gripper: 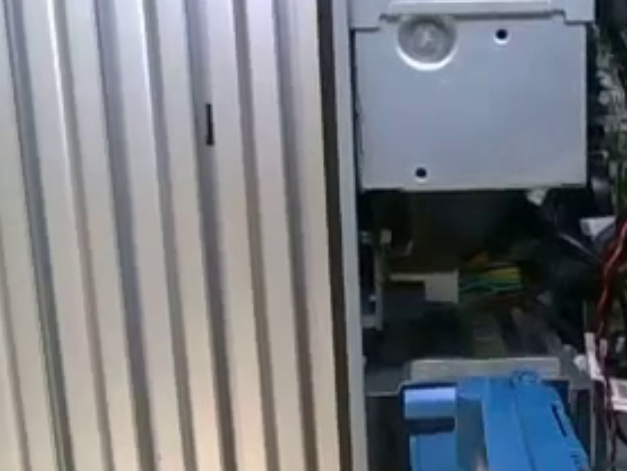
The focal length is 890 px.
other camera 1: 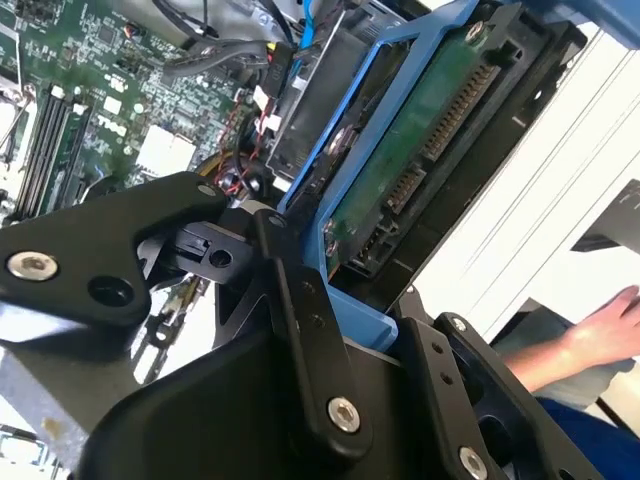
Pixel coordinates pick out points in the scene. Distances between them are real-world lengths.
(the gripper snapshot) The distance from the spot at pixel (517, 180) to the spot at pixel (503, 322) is 3.7 inches.
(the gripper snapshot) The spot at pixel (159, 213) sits 17.0 inches from the camera.
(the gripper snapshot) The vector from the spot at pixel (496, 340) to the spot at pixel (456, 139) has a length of 3.8 inches.
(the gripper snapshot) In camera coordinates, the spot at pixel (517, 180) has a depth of 9.5 inches.
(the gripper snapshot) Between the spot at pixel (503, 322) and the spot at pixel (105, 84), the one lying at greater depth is the spot at pixel (105, 84).
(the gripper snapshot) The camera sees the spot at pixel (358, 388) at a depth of 9.8 inches.
